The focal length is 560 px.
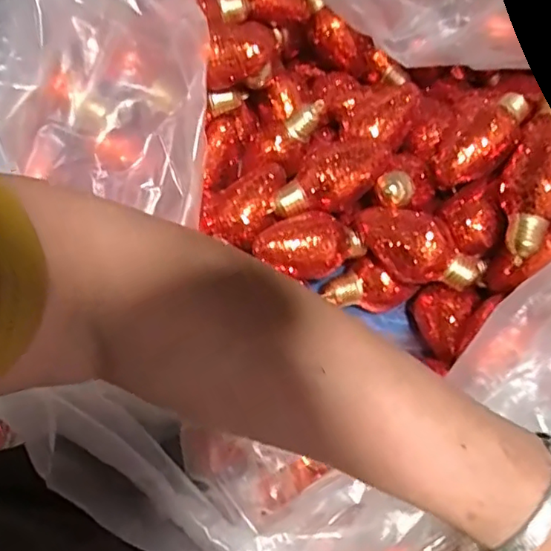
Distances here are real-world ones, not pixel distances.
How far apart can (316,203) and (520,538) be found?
28.6cm

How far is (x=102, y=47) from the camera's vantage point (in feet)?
1.351

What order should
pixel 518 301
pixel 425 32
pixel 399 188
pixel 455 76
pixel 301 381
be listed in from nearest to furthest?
pixel 301 381 → pixel 518 301 → pixel 399 188 → pixel 425 32 → pixel 455 76

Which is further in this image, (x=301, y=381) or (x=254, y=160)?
(x=254, y=160)

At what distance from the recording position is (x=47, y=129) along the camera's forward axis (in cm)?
38.8

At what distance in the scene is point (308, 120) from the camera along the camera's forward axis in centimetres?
48.2

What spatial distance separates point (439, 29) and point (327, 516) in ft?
1.271

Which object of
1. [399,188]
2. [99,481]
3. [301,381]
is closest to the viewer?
[301,381]

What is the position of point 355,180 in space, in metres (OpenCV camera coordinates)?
(0.061, -0.072, 0.431)

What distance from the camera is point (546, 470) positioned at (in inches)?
7.99

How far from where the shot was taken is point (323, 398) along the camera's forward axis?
0.643 ft

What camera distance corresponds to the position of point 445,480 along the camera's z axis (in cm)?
20.0

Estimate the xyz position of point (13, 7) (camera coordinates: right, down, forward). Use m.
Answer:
(-0.170, -0.174, 0.366)

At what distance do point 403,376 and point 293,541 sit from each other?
185 millimetres

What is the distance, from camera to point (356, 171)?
0.433 m

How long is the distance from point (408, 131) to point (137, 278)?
33.5 centimetres

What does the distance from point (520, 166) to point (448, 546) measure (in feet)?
0.842

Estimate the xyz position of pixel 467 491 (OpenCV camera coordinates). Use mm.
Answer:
(68, 76, 199)

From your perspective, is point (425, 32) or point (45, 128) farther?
point (425, 32)

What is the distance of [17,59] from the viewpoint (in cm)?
36.4

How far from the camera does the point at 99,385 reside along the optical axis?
0.368 m

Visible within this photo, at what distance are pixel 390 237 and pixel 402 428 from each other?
9.23 inches

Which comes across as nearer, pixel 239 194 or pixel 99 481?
pixel 99 481
